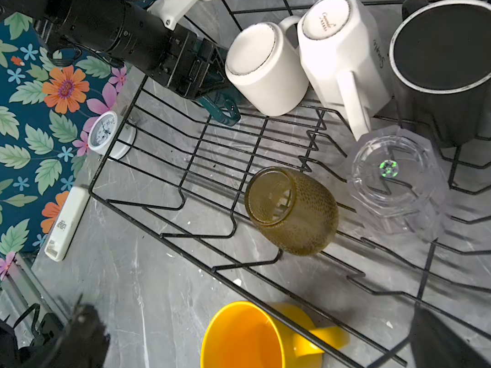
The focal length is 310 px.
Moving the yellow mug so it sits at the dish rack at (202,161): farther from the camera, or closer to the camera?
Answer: Farther.
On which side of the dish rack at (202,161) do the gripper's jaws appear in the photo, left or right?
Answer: Right.
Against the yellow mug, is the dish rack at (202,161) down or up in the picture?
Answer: Up.
